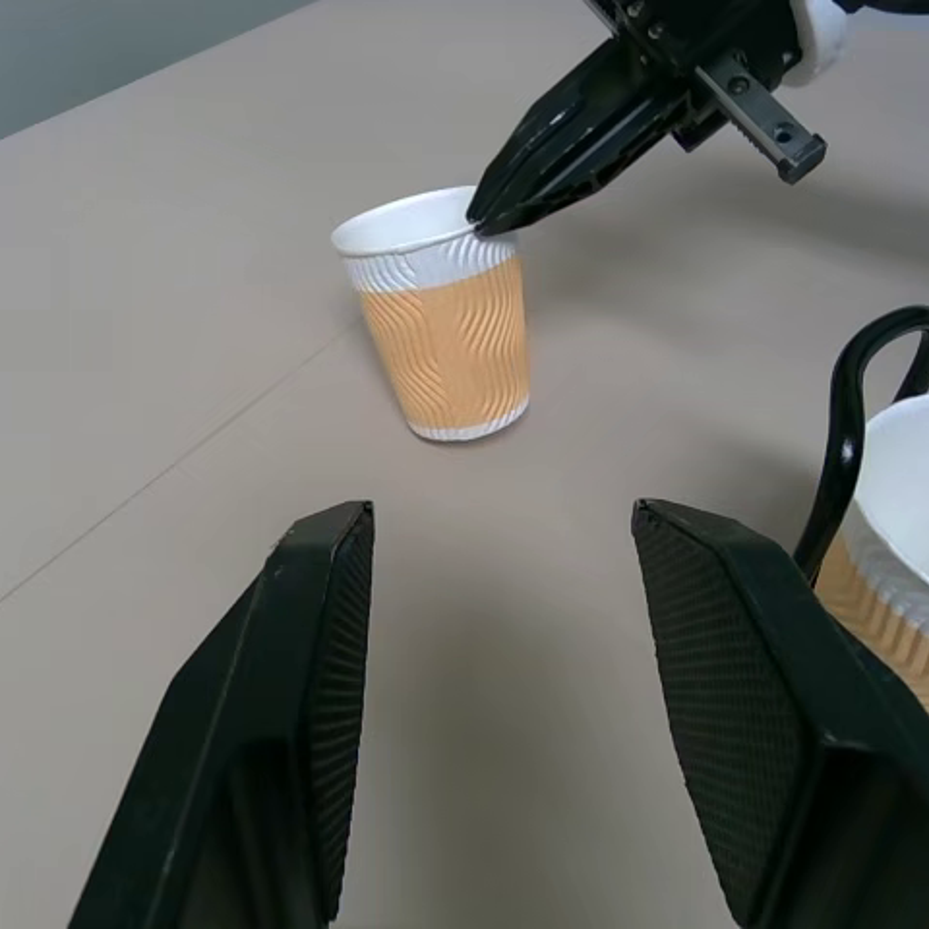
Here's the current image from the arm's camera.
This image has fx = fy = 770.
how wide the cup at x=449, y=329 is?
6.4 cm

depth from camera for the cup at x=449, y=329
28.9 cm

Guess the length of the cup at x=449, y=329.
10.1 cm

